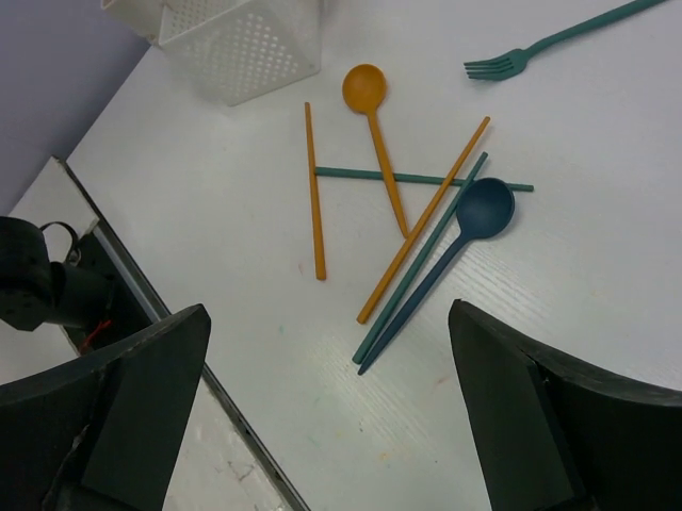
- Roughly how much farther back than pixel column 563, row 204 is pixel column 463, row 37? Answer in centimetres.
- About 7.4 centimeters
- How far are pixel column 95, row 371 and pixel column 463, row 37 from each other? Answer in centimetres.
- About 38.3 centimeters
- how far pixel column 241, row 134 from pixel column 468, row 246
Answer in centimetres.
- About 27.4 centimeters
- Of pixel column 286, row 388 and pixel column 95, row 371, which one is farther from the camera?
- Pixel column 286, row 388
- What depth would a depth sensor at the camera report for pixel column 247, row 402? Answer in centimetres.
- About 35.4 centimeters
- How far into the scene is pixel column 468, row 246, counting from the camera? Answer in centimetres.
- About 30.9 centimeters
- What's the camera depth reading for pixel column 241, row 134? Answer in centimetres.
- About 44.9 centimeters
